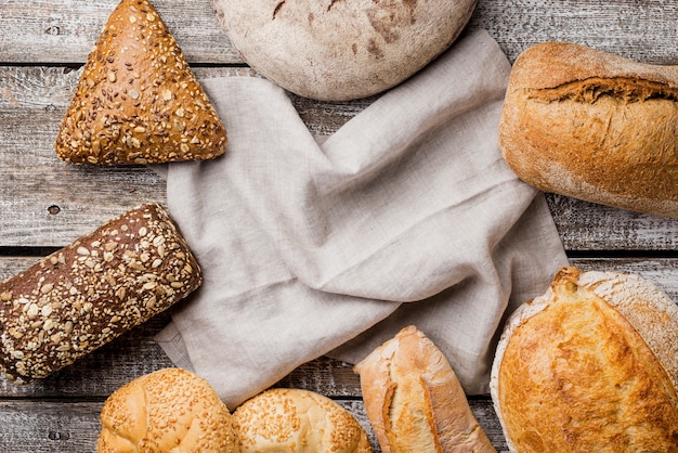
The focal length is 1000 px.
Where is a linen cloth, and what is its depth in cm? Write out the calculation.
Pixel: (359, 229)
Edges: (157, 336), (511, 173)
Apparent size = √((511 - 157)² + (336 - 173)²) = 390 px
True size ≈ 37.0 cm
Distance = focal length · true size / apparent size = 1000 · 37.0 / 390 = 94.9 cm
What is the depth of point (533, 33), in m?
0.97
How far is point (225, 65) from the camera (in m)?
0.97
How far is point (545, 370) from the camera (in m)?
0.87
